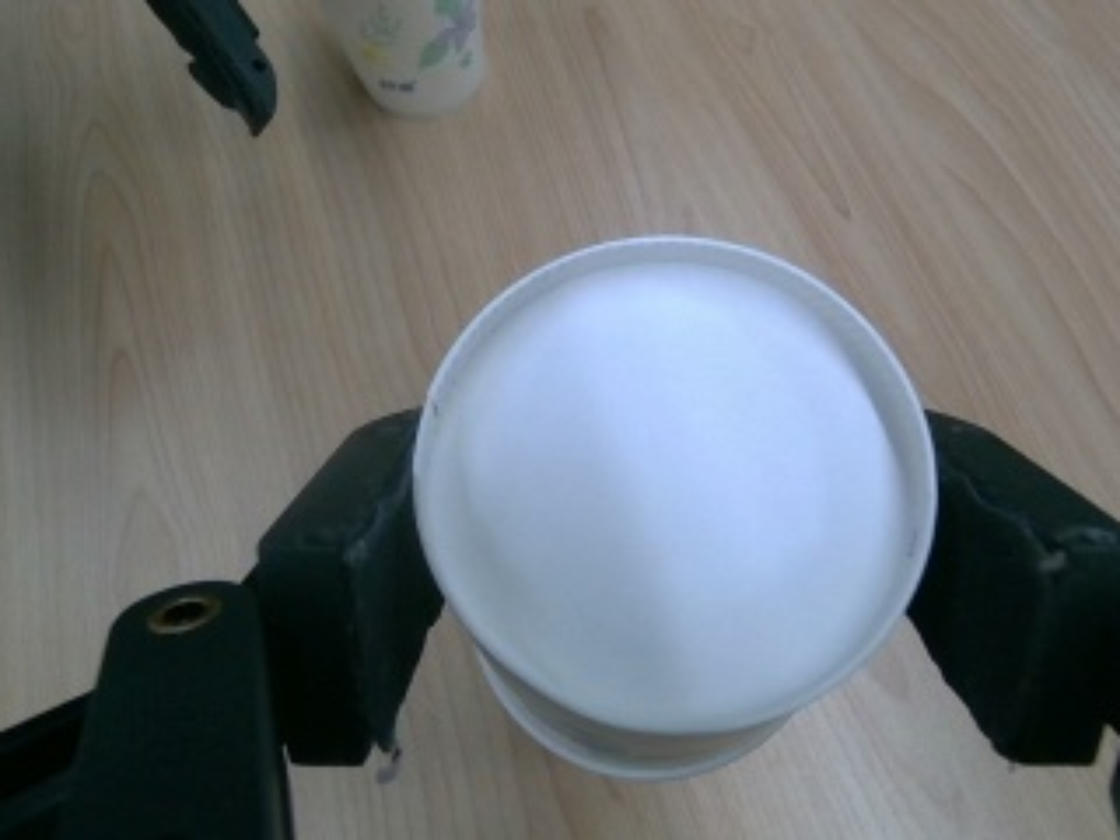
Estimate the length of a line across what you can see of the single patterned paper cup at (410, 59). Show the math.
Physical span: about 5.4 cm
Endpoints: (348, 59), (484, 59)
Span in pixels = 484 - 348 = 136 px
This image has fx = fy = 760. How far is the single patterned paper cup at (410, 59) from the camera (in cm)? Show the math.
Distance from the camera = focal length * physical span / span in pixels = 760 * 5.4 / 136 = 30.2 cm
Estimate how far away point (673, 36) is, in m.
0.334
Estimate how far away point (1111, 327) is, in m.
0.277
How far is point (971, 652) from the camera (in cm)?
8.0
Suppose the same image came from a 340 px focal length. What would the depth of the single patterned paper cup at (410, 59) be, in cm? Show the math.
Distance from the camera = focal length * physical span / span in pixels = 340 * 5.4 / 136 = 13.5 cm
